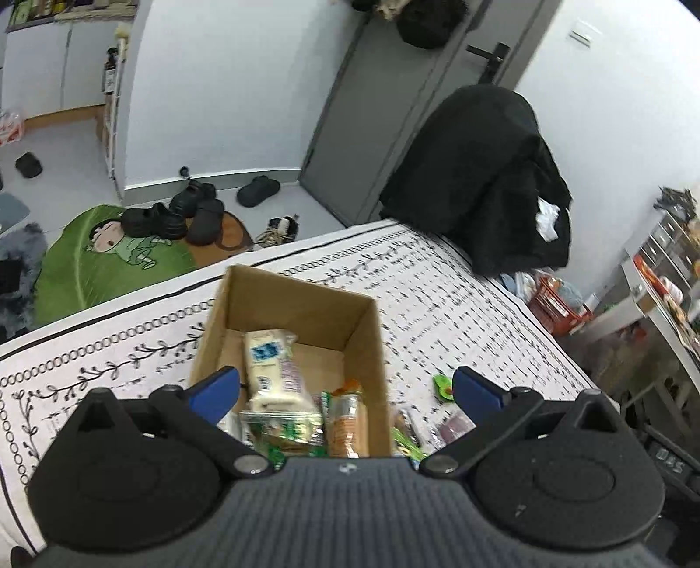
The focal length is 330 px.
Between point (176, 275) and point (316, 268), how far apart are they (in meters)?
0.662

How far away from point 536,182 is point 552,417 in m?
0.682

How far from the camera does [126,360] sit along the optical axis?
0.271m

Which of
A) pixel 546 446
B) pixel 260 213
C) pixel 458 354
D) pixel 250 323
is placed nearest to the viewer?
pixel 546 446

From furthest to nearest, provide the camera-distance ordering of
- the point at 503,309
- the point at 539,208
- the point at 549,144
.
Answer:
1. the point at 549,144
2. the point at 539,208
3. the point at 503,309

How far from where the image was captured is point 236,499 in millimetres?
48

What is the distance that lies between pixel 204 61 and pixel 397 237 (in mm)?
958

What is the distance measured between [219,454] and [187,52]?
1223mm

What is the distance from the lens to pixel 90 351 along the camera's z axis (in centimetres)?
25.3

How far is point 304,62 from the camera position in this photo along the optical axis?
111.8cm

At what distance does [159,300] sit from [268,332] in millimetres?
137

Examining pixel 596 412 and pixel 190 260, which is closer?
pixel 596 412

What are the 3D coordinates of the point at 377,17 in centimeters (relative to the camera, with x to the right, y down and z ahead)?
(13.8, -120.6, 104.3)

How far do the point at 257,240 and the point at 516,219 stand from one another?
81.9 centimetres

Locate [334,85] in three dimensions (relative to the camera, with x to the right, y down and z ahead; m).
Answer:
(-0.054, -0.969, 1.306)

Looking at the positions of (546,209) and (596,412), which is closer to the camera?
(596,412)

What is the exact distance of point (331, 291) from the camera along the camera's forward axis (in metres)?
0.317

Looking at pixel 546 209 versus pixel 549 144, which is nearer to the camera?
pixel 546 209

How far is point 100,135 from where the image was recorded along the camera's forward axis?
124.2cm

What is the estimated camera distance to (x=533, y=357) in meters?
0.507

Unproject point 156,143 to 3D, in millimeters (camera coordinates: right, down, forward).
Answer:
(-709, -553, 970)

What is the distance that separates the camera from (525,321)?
569 millimetres

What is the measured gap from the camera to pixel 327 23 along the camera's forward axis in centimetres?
101.3
